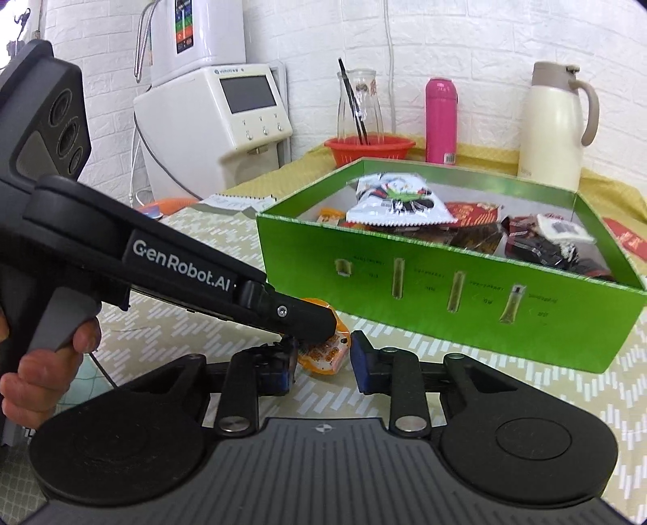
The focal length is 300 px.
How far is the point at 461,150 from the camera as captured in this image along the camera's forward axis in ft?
1.89

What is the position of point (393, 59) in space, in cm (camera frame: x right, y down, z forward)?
(15.5, -46.0, 55.7)

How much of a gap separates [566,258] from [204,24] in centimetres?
80.6

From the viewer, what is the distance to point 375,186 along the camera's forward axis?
24.4cm

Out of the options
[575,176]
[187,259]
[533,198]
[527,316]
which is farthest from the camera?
[575,176]

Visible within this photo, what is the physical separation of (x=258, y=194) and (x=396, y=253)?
385mm

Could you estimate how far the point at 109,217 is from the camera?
0.06 m

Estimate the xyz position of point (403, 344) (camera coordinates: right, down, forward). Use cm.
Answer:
(5.3, 5.5, 19.2)

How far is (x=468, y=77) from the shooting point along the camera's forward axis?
1.627ft

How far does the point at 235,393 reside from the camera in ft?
0.22

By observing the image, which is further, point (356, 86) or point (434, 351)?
point (356, 86)

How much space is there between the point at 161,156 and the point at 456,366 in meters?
0.92

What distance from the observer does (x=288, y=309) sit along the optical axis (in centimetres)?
11.2

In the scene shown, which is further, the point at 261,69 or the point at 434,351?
the point at 261,69

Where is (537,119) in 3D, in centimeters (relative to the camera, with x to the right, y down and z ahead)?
(37.6, -25.3, 38.9)

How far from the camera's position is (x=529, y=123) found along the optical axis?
412 millimetres

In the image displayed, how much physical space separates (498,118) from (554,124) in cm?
15.9

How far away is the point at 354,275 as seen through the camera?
20.1 centimetres

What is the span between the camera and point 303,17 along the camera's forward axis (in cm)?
59.0

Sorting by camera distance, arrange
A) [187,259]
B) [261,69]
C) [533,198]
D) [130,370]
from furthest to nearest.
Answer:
[261,69]
[533,198]
[130,370]
[187,259]

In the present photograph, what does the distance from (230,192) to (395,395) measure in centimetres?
53.1

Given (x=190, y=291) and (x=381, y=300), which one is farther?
(x=381, y=300)

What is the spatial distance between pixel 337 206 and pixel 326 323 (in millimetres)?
222
